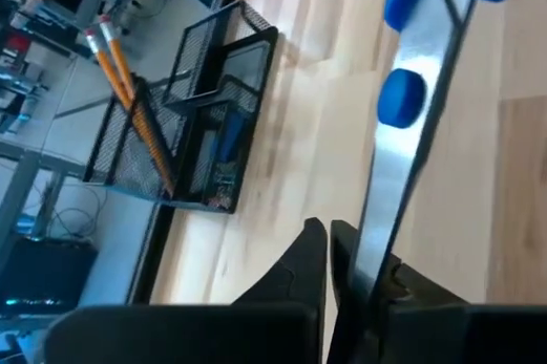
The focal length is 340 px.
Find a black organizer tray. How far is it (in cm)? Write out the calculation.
Position in the image: (201, 110)
Endpoints: (138, 85), (258, 117)
Span in the image = sqrt((258 - 138)**2 + (117 - 85)**2) = 124 px
True span ~ 11.1 cm
Depth = focal length * true span / span in the image = 340 * 11.1 / 124 = 30.4 cm
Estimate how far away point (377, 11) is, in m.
0.288
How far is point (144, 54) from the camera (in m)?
3.149
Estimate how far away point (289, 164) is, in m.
0.297
